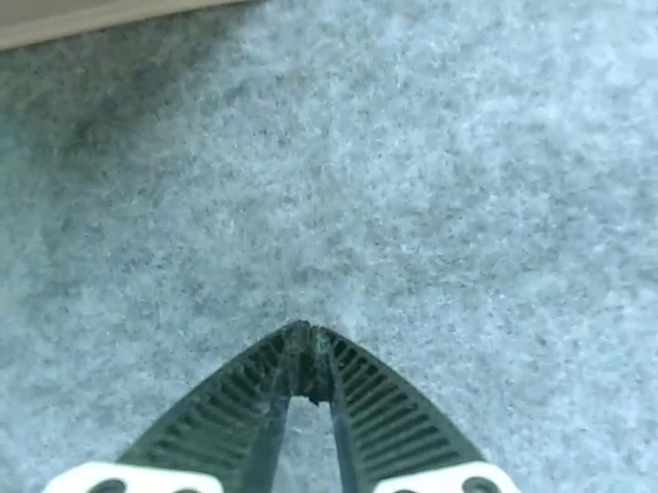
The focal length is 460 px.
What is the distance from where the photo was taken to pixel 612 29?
0.145 m

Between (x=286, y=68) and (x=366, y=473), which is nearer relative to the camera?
(x=366, y=473)

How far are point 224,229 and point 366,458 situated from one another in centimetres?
8.9

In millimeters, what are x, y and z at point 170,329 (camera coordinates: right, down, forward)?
(-53, 26, 145)

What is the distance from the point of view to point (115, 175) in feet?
0.511

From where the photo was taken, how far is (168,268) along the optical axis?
14.8 centimetres

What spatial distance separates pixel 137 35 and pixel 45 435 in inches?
5.37

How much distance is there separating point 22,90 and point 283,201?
4.16 inches

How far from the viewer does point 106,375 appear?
0.144 meters

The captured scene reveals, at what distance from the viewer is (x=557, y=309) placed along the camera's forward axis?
0.442 ft

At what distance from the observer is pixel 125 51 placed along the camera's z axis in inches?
6.44

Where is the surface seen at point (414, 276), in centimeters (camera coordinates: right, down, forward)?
(2.2, 0.9, 14.0)

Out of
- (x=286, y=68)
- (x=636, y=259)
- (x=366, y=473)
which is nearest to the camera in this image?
(x=366, y=473)

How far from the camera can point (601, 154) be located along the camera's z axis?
138mm

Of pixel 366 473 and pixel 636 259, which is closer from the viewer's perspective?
pixel 366 473

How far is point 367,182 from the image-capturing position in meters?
0.145

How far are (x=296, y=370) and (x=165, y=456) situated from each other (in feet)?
0.128

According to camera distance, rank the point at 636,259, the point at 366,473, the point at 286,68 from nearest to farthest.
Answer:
the point at 366,473 → the point at 636,259 → the point at 286,68

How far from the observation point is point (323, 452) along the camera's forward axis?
0.135 meters

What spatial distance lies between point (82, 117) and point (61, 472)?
115 millimetres

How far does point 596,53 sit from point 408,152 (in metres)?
0.065

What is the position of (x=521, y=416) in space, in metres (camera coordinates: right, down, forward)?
(0.051, 0.048, 0.131)

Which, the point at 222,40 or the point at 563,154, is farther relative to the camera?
the point at 222,40
